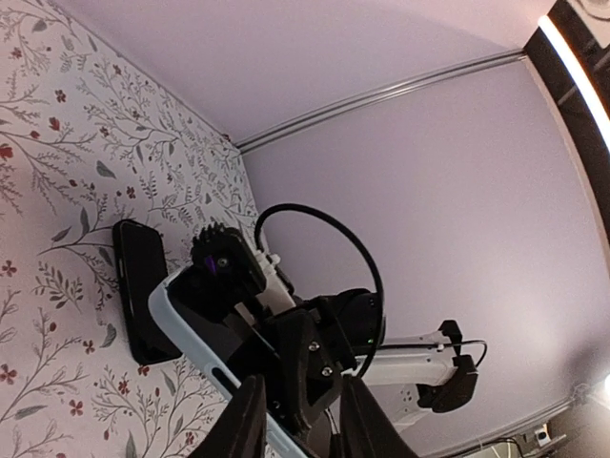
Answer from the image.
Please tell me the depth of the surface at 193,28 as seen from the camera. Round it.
Roughly 43 cm.

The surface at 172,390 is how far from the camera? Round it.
Roughly 29 cm.

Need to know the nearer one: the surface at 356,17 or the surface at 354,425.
The surface at 354,425.

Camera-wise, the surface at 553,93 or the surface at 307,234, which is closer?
The surface at 307,234.

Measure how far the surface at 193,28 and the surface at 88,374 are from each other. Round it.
Roughly 49 cm.

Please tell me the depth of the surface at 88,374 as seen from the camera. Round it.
Roughly 20 cm.

